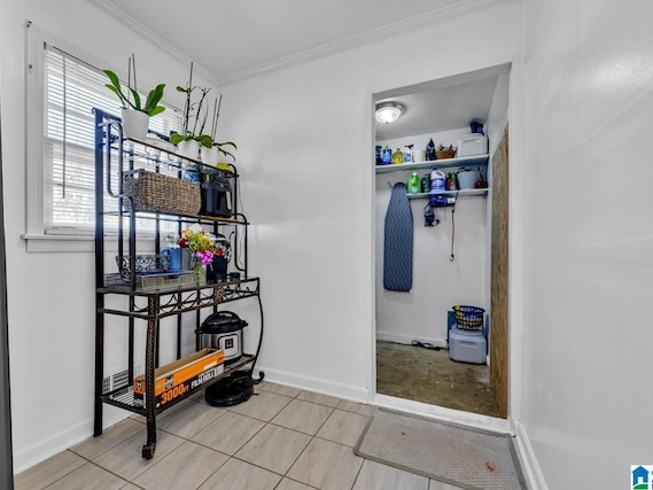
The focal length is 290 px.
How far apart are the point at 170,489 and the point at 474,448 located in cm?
154

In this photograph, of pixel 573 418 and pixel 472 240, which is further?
pixel 472 240

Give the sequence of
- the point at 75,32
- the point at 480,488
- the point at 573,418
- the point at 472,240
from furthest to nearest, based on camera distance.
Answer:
the point at 472,240, the point at 75,32, the point at 480,488, the point at 573,418

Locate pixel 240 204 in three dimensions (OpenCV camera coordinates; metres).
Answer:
(-0.74, -0.34, 2.47)

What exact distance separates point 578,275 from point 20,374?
7.86 feet

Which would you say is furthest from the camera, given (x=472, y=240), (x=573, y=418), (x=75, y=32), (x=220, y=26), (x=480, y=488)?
(x=472, y=240)

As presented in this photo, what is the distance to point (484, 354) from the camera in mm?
2824

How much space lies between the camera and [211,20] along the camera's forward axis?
1893 mm

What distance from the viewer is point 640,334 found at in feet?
2.09

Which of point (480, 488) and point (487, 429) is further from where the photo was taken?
point (487, 429)

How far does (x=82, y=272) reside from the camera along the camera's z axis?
1625 mm

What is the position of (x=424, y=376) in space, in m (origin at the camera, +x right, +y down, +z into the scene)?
(0.87, 1.18, 2.56)

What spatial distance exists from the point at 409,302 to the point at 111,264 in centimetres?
299

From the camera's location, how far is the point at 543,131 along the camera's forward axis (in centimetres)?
129

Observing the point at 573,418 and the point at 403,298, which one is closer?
the point at 573,418

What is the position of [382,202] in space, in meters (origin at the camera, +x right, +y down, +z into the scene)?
(0.72, -0.54, 3.67)

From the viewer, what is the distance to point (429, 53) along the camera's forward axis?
6.14 ft

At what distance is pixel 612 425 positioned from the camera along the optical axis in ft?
2.38

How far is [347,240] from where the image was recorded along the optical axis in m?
2.09

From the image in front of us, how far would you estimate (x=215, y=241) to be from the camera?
201cm

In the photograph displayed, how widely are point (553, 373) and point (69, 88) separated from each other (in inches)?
107

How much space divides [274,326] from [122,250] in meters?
1.19

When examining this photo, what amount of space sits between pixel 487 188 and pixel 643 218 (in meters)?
2.49
